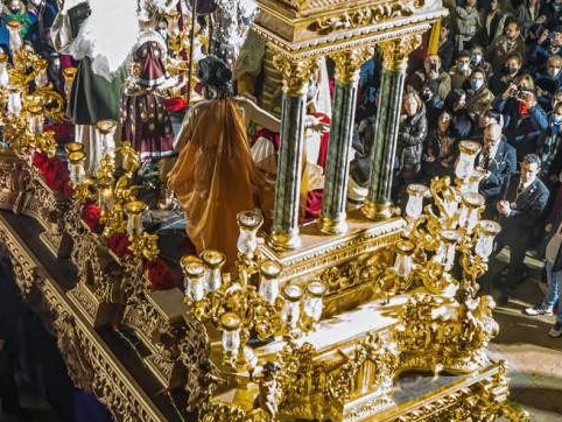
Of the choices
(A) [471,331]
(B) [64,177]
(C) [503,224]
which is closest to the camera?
(A) [471,331]

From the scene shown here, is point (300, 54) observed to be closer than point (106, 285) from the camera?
Yes

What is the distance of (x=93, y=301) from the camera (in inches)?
245

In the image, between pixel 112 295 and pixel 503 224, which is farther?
pixel 503 224

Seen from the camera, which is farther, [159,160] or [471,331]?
[159,160]

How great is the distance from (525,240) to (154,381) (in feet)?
16.8

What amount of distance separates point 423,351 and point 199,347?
171 centimetres

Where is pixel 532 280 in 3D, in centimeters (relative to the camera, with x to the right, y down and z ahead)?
(295, 82, 1013)

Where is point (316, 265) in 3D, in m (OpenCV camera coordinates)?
(0.24, 0.37, 5.74)

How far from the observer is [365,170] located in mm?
9508

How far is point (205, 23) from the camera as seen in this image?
9673mm

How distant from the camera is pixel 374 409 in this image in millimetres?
5573

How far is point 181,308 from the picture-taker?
18.1 ft

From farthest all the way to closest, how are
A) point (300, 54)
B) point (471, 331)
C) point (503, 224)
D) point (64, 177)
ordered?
point (503, 224) → point (64, 177) → point (471, 331) → point (300, 54)

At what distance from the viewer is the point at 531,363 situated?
8.71 metres

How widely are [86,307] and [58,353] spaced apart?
1.12 metres

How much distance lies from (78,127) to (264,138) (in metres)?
2.88

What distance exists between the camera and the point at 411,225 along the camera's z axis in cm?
603

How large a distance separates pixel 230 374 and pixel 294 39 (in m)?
1.99

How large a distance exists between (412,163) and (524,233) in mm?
1509

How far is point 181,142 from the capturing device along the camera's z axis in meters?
6.20

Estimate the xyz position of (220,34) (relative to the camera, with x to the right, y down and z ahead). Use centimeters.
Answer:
(-65, -192, 919)

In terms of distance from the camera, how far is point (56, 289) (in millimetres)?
6739
